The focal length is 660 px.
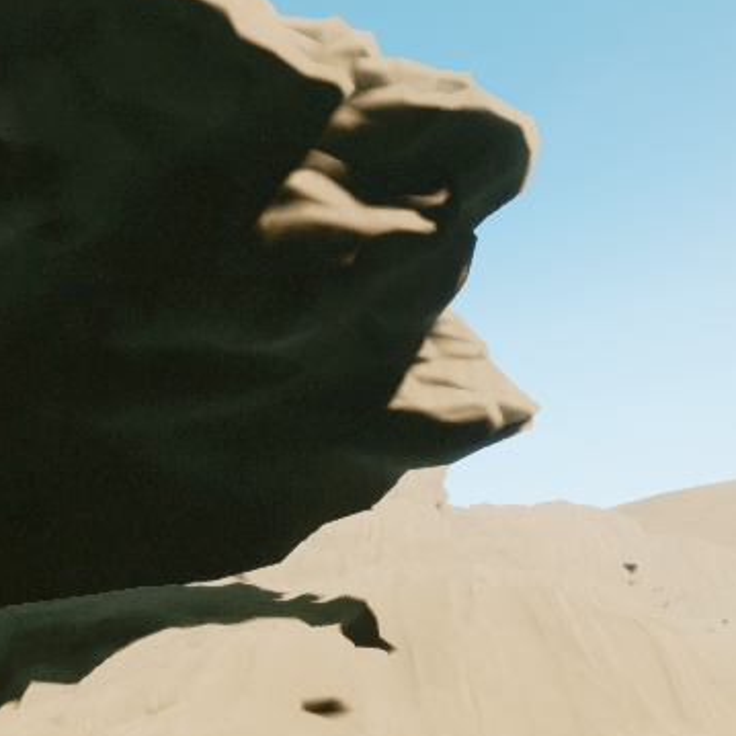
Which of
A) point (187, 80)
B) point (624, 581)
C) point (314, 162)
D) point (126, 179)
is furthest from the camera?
point (624, 581)

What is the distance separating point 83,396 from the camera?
942 centimetres

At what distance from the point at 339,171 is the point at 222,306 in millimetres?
2528

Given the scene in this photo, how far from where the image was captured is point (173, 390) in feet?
31.6

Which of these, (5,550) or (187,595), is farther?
(187,595)

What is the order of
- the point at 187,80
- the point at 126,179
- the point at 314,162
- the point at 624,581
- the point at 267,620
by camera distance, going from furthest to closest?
the point at 624,581
the point at 267,620
the point at 314,162
the point at 126,179
the point at 187,80

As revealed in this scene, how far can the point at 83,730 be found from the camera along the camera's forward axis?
628 centimetres

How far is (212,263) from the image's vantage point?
8.69m

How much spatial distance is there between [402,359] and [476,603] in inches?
283

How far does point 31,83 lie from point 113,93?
3.07 feet

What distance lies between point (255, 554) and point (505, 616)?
6442mm

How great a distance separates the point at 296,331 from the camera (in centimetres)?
976

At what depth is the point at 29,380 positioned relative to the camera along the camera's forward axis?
30.3 ft

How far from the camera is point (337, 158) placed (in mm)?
8988

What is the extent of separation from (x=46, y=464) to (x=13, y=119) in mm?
5399

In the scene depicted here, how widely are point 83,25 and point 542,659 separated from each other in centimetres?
1418

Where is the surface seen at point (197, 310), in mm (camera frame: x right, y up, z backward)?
(-2454, 847, -9086)

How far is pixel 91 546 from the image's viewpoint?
10.7 metres

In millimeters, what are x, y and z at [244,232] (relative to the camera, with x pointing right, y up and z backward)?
(-1691, 1859, -8609)

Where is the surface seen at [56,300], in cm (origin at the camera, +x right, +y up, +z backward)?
(-449, 99, -889)

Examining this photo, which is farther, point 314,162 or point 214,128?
point 314,162

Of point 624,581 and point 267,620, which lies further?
point 624,581

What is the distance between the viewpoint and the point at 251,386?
1013cm
